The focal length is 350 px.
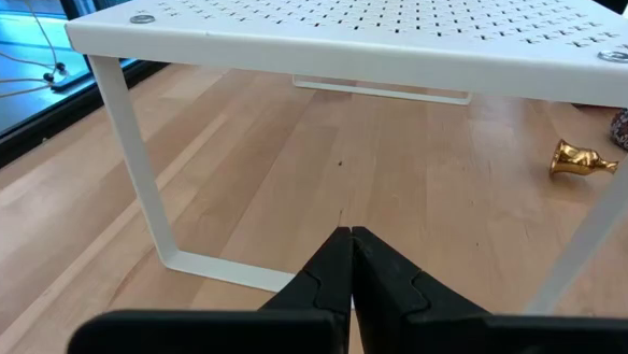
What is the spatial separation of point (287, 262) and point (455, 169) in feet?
0.605

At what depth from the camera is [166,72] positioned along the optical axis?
51.6 centimetres

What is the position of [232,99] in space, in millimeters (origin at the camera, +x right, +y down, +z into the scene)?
(-103, -98, 443)

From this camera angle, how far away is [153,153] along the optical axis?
1.141 feet

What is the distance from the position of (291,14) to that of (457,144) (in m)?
0.263

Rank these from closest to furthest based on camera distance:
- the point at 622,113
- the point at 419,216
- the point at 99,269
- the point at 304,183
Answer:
the point at 99,269
the point at 419,216
the point at 304,183
the point at 622,113

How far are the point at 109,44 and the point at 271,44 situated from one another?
0.231 ft

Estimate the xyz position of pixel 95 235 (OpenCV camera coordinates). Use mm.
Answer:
(-165, 44, 261)

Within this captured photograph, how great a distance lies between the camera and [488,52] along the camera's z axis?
0.114 meters

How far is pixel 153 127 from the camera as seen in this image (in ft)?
1.276

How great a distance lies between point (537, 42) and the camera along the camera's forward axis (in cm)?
12.4

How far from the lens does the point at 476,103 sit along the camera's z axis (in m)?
0.429

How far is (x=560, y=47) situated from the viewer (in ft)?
0.389

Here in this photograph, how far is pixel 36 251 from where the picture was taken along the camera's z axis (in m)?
0.249

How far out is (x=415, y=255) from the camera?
246 millimetres

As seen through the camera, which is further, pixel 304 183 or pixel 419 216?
pixel 304 183

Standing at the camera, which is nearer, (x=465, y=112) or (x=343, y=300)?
(x=343, y=300)

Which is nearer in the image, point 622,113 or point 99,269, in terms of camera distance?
point 99,269

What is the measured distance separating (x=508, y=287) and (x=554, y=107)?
1.007 ft

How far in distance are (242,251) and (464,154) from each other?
0.768 feet

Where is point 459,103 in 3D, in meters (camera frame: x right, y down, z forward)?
(0.180, -0.090, 0.428)

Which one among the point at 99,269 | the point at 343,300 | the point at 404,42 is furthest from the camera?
the point at 99,269

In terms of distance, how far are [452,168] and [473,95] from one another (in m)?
0.173
